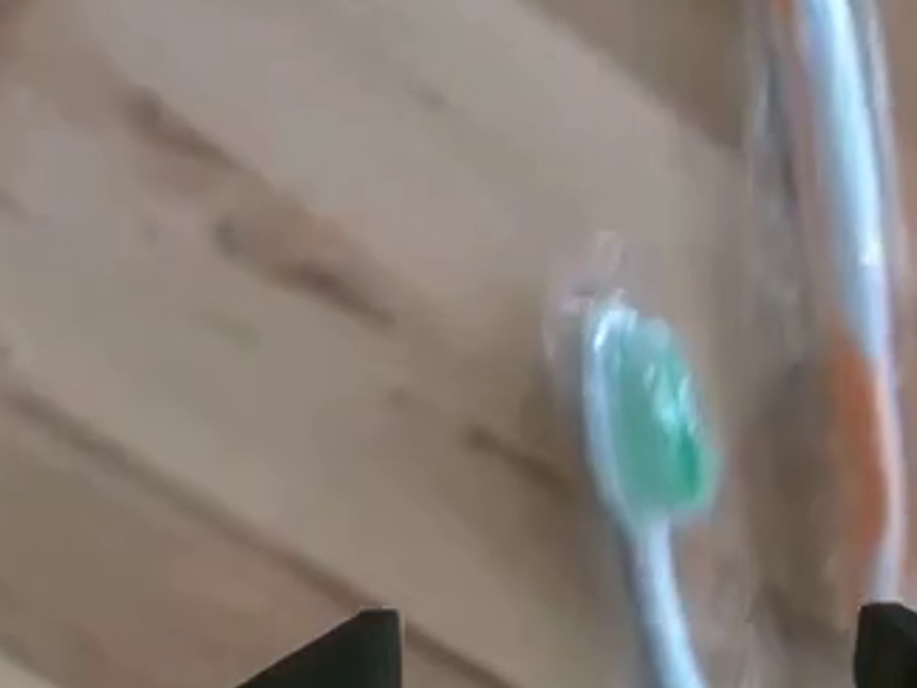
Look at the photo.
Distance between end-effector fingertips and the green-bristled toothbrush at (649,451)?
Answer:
0.039 m.
